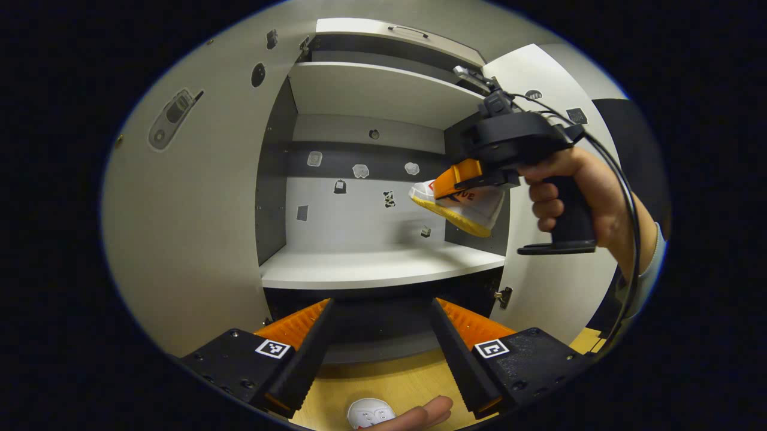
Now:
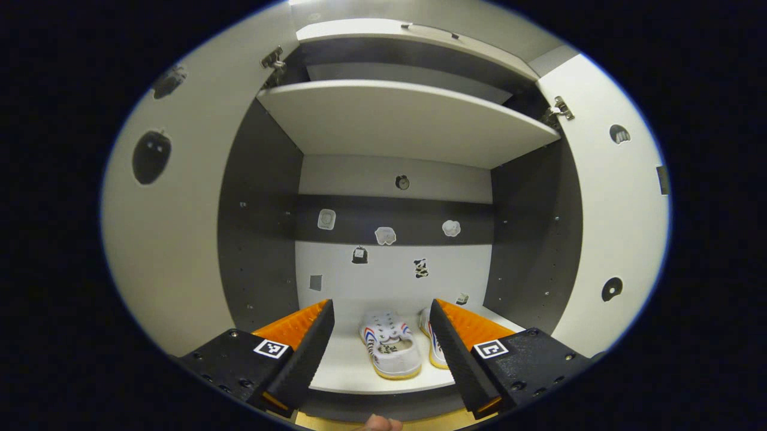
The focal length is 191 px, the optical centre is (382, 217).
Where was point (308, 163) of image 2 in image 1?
[301, 120]
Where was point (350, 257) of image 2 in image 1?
[332, 188]
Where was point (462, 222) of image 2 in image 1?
[420, 164]
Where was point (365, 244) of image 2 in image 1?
[344, 178]
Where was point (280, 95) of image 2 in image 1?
[302, 68]
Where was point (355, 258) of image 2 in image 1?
[336, 189]
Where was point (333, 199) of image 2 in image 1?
[319, 144]
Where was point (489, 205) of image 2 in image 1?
[442, 154]
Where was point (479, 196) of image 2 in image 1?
[433, 147]
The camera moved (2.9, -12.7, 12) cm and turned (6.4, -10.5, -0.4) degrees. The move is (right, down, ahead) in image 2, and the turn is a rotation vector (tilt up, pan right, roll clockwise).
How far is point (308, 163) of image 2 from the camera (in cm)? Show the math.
In image 1: (301, 120)
Lens distortion: too large to triangulate
Depth by eye ≈ 40.1 cm
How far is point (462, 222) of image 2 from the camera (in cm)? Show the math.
In image 1: (420, 164)
Lens distortion: too large to triangulate
Depth by eye ≈ 41.7 cm
